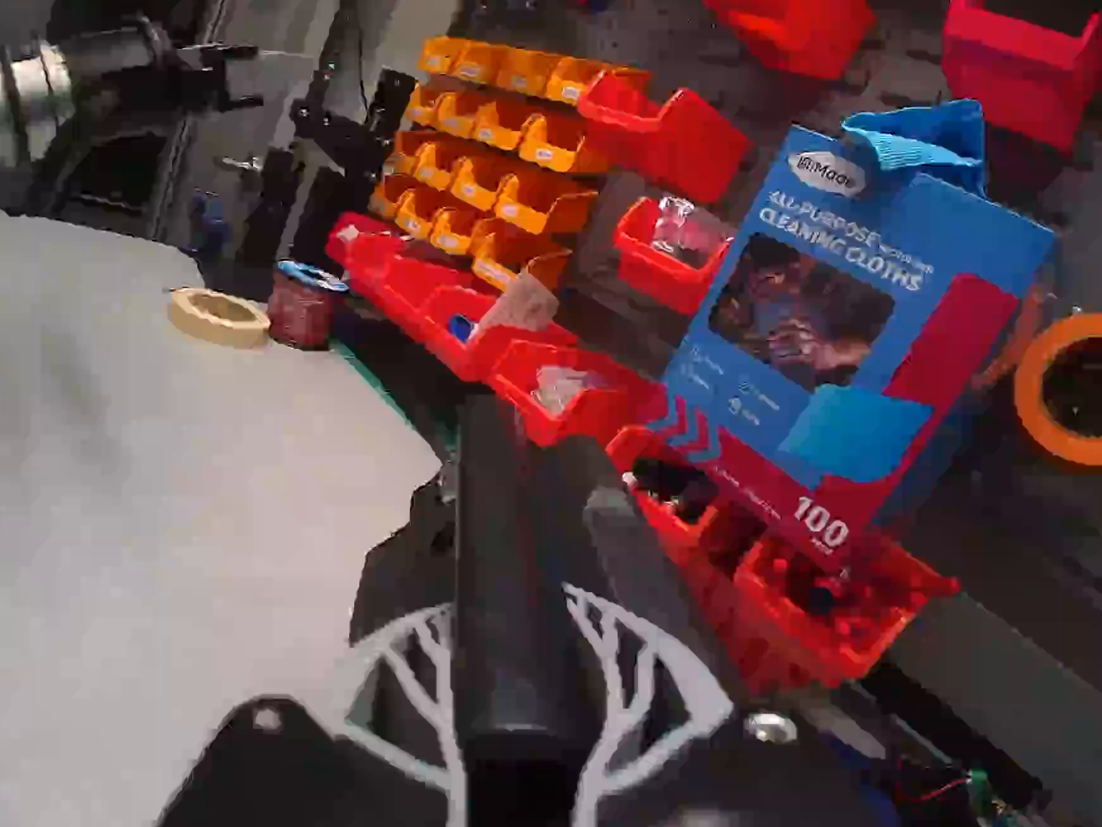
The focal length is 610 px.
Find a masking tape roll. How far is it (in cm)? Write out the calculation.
Pixel: (208, 315)
Edges: (168, 304), (268, 331)
Span in the image = √((268 − 168)² + (331 − 304)²) = 104 px
Physical span ≈ 11.3 cm
Distance = focal length × physical span / span in the image = 610 × 11.3 / 104 = 66.3 cm
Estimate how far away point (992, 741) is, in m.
0.414
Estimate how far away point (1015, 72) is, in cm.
35.5
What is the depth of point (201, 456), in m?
0.469
